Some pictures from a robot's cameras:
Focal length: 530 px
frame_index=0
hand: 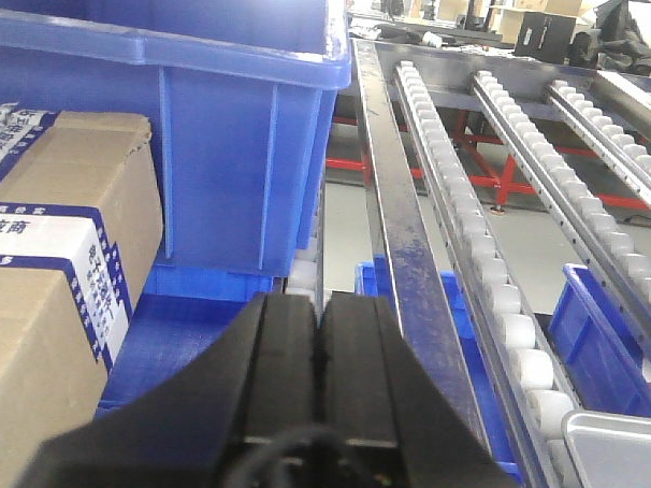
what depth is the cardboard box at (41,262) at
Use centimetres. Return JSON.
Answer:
{"answer_cm": 22.0}
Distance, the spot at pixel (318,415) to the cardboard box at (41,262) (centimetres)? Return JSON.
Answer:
{"answer_cm": 18.4}
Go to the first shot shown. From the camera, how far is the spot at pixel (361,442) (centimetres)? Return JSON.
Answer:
{"answer_cm": 7.3}
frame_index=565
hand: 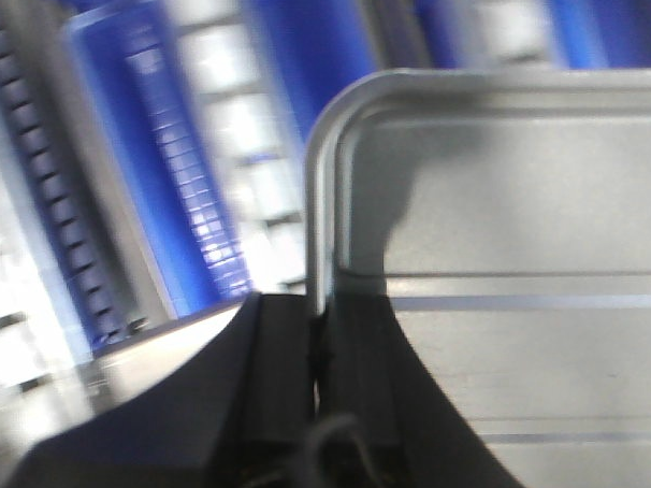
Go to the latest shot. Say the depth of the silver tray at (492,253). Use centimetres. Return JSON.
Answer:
{"answer_cm": 12.4}
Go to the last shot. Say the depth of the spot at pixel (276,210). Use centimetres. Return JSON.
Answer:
{"answer_cm": 24.9}
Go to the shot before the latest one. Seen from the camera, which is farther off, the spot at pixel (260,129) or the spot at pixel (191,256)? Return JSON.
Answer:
{"answer": "spot at pixel (191,256)"}
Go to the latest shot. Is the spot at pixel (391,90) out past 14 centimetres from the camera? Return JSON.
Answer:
{"answer": false}
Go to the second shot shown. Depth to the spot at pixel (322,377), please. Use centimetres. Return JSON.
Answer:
{"answer_cm": 9.3}
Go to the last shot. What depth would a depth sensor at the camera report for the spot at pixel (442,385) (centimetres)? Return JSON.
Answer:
{"answer_cm": 13.7}
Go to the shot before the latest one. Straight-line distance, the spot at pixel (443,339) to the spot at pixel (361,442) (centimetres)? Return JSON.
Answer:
{"answer_cm": 30.9}
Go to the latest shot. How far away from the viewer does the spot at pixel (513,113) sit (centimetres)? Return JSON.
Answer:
{"answer_cm": 11.0}
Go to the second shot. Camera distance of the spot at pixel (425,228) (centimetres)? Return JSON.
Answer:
{"answer_cm": 12.0}
